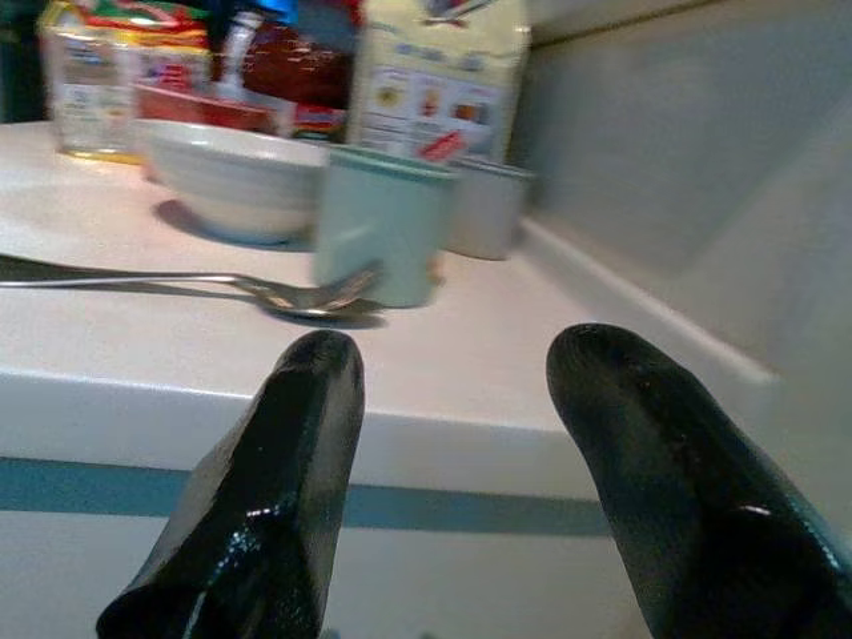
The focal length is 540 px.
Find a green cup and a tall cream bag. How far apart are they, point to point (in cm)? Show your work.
Green cup: at (386, 205), depth ≈ 29.5 cm
Tall cream bag: at (439, 65), depth ≈ 50.2 cm
Offset across the image ≈ 17.5 cm
Depth offset = 50.2 − 29.5 = 20.7 cm
Total distance = √(offset across the image² + depth offset²) = √(17.5² + 20.7²) = 27.1 cm
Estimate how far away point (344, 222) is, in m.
0.305
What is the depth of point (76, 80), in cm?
52.9
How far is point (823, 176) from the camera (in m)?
0.226
